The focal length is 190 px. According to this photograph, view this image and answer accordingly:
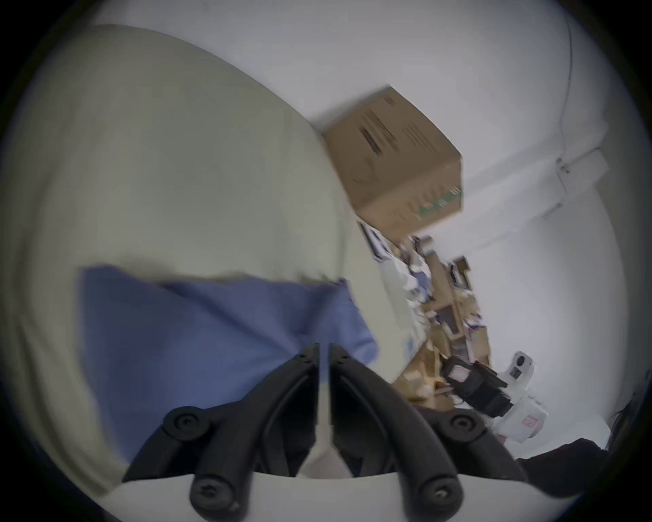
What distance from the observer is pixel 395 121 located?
2.335ft

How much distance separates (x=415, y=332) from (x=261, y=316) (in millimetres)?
820

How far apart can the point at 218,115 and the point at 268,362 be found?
19.23 inches

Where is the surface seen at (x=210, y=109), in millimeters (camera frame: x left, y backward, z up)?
(256, -285, 337)

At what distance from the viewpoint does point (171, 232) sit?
0.174 meters

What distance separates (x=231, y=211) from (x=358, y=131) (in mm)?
873

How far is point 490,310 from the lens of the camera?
217.2cm

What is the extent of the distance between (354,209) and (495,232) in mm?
2696

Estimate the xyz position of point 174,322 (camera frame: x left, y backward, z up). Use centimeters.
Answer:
(14.6, -14.1, -5.8)

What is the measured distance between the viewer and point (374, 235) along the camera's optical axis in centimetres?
81.5

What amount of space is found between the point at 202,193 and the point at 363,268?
47.8cm

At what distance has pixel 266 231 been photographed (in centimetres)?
30.8

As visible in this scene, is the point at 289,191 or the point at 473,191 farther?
the point at 473,191

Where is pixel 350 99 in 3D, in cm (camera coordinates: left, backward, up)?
(-13.0, -78.8, 87.0)

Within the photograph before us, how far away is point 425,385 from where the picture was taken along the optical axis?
0.986 metres

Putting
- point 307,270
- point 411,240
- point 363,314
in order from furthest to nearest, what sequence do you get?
1. point 411,240
2. point 363,314
3. point 307,270

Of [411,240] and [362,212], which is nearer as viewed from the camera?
[362,212]

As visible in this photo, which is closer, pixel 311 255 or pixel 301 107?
pixel 311 255

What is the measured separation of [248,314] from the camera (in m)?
0.209

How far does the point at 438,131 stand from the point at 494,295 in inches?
111.12

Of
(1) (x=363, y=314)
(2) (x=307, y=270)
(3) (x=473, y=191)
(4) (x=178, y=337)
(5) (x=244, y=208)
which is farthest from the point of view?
(3) (x=473, y=191)

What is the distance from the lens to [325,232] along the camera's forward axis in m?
0.475

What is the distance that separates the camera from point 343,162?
33.65 inches
